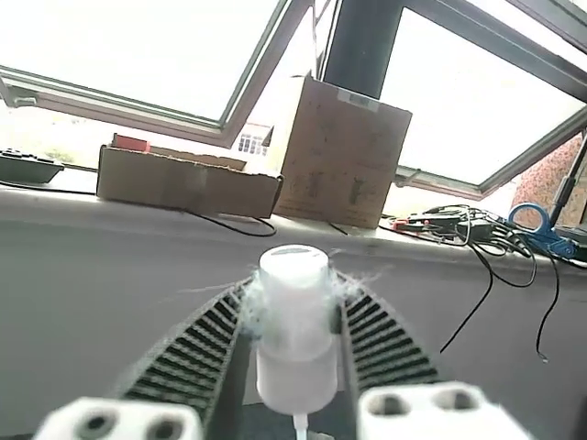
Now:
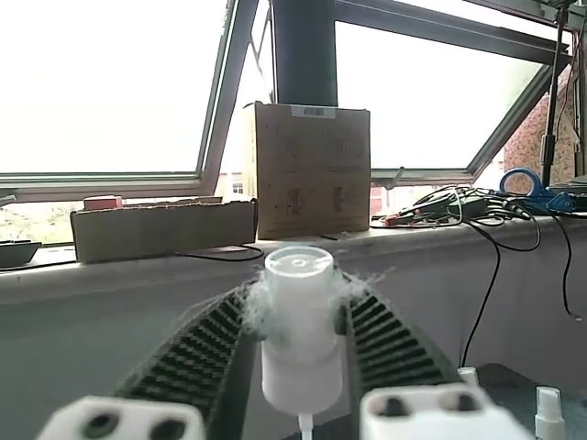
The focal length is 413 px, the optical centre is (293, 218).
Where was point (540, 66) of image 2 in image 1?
[583, 105]
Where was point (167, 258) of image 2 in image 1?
[183, 213]
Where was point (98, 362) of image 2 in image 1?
[94, 295]
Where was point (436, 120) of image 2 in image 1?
[466, 131]
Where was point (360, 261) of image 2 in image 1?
[361, 260]
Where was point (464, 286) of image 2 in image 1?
[449, 304]
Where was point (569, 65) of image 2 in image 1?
out of view
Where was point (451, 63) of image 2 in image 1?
[498, 79]
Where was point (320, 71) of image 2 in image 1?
[372, 57]
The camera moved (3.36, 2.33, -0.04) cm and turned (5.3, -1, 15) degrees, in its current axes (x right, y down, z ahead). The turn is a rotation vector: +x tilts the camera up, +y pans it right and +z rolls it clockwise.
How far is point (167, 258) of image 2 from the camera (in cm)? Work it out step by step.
In image 1: (183, 213)
Lens distortion: small
Without the rotation = (183, 213) rotated by (-5.3, 1, -15) degrees = (197, 279)
Disparity in x = 197 − 167 = 30 px
Pixels from centre = 197 − 293 = -96 px
Depth = (focal length × move right − pixels from centre × move ahead) ÷ disparity = (413 × 3.36 − (-96) × (-0.04)) ÷ 30 = (1387.68 − 3.84) ÷ 30 = 1383.84 ÷ 30 = 46.1 cm
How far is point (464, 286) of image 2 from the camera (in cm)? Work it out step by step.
In image 1: (449, 304)
Lens distortion: small
Without the rotation = (449, 304) rotated by (-5.3, 1, -15) degrees = (483, 299)
Disparity in x = 483 − 464 = 19 px
Pixels from centre = 483 − 293 = 190 px
Depth = (focal length × move right − pixels from centre × move ahead) ÷ disparity = (413 × 3.36 − 190 × (-0.04)) ÷ 19 = (1387.68 − (-7.6)) ÷ 19 = 1395.28 ÷ 19 = 73.4 cm
